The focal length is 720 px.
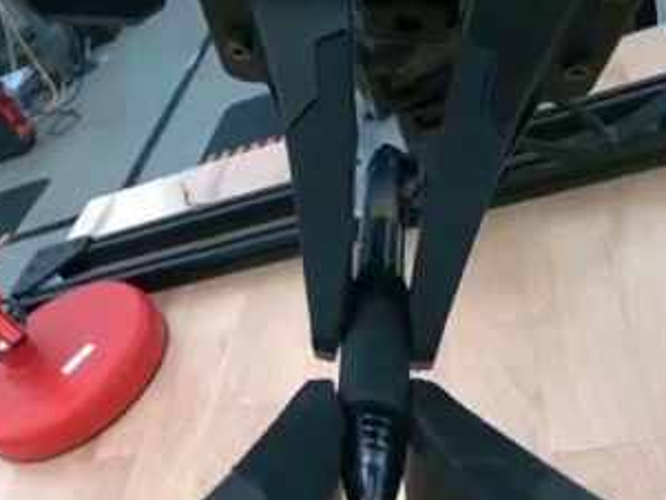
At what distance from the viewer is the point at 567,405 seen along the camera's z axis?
333mm

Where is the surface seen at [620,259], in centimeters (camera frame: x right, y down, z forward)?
(15.5, 0.6, 39.1)

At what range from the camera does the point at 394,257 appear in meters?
0.127

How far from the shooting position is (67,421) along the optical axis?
0.434 metres

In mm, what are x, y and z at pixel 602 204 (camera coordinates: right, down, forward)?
(159, -26, 430)

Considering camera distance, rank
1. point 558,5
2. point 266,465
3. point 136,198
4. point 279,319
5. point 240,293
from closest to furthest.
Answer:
1. point 266,465
2. point 558,5
3. point 279,319
4. point 240,293
5. point 136,198

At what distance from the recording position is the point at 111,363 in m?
0.453

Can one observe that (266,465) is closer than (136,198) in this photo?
Yes

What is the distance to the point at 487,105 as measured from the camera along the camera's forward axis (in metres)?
0.115

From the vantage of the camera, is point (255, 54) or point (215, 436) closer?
point (255, 54)

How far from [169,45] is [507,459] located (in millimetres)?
4325

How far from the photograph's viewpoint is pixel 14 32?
4303 mm

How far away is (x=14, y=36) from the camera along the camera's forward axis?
4321 mm

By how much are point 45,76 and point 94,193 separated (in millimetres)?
1616

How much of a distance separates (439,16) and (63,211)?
3.057 m

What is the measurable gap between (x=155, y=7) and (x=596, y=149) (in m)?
0.332

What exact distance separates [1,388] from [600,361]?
0.381m

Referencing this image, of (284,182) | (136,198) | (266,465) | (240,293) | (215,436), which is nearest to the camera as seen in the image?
(266,465)

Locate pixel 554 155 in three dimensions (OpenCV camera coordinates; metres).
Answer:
(0.136, -0.057, 0.449)

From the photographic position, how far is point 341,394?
0.323 feet

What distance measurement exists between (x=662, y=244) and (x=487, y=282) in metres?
0.094

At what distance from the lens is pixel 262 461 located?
77 mm

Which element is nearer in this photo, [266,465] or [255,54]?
[266,465]
